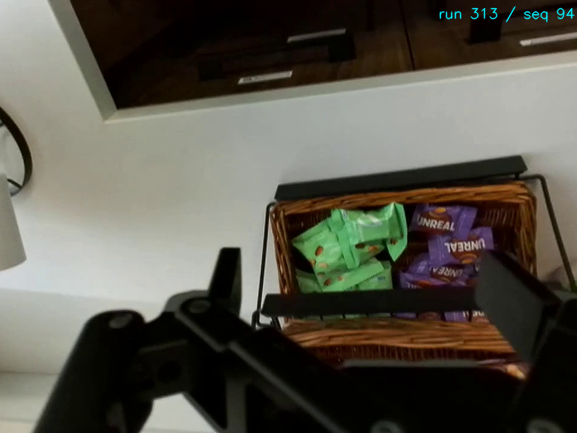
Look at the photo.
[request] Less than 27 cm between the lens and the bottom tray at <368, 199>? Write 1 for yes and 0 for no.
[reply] 0
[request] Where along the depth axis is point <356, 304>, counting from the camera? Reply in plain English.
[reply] The picture puts point <356, 304> at a depth of 50.9 cm.
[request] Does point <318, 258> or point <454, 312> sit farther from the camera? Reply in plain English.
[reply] In this photo, of point <318, 258> and point <454, 312>, the more distant one is point <318, 258>.
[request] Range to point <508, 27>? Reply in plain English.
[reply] The range from the camera to point <508, 27> is 54.6 cm.
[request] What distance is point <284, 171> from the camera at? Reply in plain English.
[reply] The depth of point <284, 171> is 56.2 cm.
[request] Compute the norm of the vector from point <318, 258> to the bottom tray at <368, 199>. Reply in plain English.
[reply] The actual distance between point <318, 258> and the bottom tray at <368, 199> is close to 10.8 cm.
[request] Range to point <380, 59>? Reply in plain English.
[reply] Relative to the camera, point <380, 59> sits at a depth of 55.5 cm.
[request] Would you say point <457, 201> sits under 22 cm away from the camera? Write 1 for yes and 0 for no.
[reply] 0
